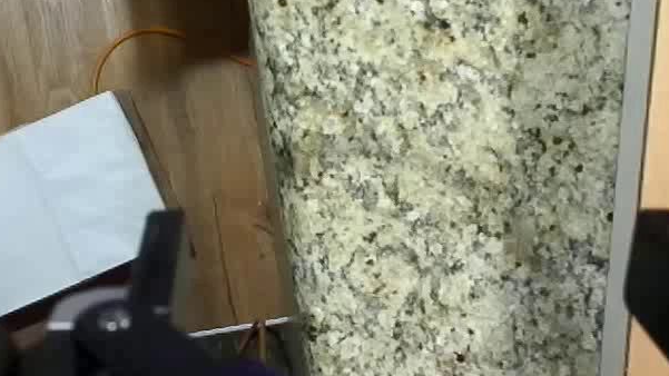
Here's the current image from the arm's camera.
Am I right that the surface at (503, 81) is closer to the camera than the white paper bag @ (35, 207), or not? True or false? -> True
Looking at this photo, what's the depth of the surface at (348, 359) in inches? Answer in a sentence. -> Measured from the camera, the surface at (348, 359) is 18.2 inches away.
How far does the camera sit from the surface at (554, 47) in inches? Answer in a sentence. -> The camera sees the surface at (554, 47) at a depth of 18.1 inches.
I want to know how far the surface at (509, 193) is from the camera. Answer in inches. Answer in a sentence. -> The distance from the camera to the surface at (509, 193) is 18.3 inches.
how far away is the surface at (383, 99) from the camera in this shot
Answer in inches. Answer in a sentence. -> Measured from the camera, the surface at (383, 99) is 17.7 inches away.
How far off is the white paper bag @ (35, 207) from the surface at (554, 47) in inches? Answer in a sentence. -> The surface at (554, 47) and the white paper bag @ (35, 207) are 36.0 inches apart.
